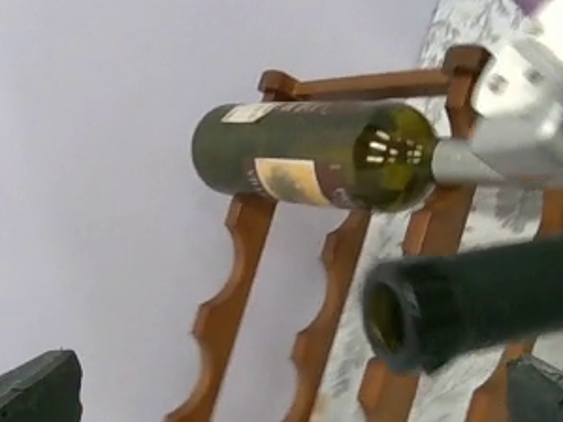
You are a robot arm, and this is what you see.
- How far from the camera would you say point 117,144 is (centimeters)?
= 69
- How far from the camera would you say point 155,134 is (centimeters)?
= 71
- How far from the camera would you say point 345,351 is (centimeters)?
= 83
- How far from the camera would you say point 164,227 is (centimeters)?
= 73
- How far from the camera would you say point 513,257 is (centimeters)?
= 18
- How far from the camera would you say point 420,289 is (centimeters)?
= 17
